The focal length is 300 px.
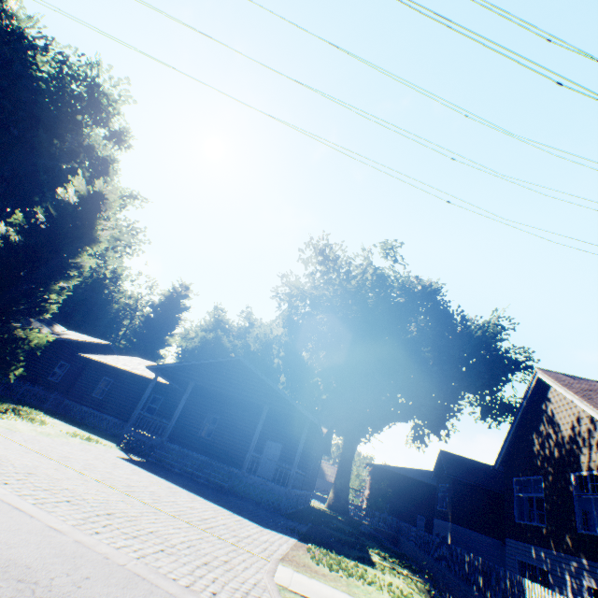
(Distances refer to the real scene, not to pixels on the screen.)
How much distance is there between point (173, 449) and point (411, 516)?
41961 mm

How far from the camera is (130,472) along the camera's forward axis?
10773mm

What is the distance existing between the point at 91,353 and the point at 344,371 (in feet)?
78.2

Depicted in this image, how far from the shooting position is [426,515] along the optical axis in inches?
1686

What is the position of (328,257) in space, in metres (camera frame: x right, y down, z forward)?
(3.45, -4.88, 35.09)

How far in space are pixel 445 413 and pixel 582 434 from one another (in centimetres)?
2780

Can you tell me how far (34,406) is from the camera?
68.5 ft

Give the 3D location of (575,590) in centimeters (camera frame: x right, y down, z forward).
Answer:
(1018, 1073, 1102)

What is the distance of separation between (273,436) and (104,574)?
59.9ft

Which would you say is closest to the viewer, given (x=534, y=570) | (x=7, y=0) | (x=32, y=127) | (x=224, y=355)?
(x=534, y=570)

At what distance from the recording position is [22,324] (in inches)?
848

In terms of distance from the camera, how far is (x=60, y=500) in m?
5.43

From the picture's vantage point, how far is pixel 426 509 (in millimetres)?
43156

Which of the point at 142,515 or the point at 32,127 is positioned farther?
the point at 32,127

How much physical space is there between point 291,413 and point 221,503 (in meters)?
5.97

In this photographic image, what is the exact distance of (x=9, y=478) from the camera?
5539mm

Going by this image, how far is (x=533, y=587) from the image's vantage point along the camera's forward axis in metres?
9.54

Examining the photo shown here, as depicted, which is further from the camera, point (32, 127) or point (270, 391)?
point (32, 127)

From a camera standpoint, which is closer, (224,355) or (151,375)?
(151,375)

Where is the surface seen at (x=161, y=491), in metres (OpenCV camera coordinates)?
(-4.44, 6.19, 9.63)

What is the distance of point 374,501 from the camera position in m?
40.3

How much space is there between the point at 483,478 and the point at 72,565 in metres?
31.8

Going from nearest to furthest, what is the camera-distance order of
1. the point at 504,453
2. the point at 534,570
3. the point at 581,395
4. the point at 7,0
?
the point at 581,395 < the point at 534,570 < the point at 504,453 < the point at 7,0
